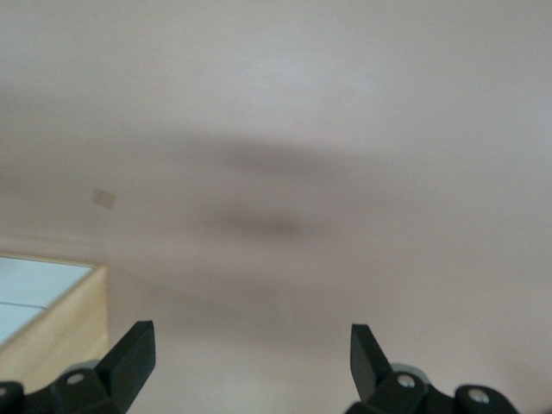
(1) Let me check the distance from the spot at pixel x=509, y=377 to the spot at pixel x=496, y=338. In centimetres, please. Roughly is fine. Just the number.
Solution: 8
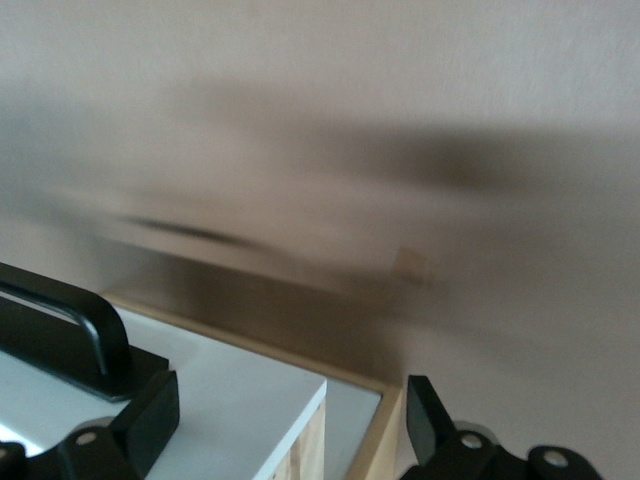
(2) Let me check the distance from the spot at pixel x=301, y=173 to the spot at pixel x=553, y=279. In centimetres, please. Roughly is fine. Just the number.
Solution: 17
